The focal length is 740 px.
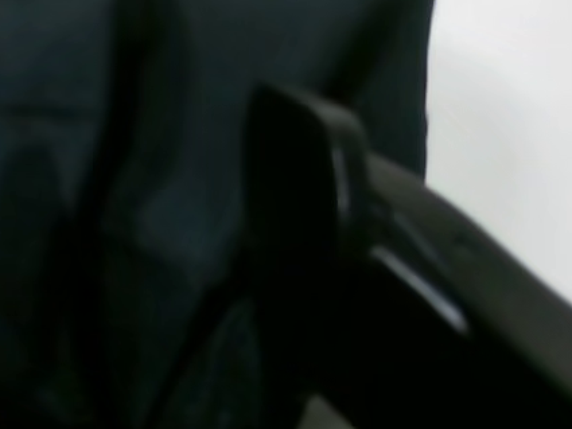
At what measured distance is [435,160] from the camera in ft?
0.659

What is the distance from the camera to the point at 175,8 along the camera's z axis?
0.507ft

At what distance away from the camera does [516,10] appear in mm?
204

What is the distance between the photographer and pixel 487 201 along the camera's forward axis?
203 mm

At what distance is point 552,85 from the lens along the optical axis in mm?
206

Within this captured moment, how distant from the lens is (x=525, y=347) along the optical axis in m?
0.070

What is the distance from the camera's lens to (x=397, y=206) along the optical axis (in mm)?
92

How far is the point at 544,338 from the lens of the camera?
72 mm
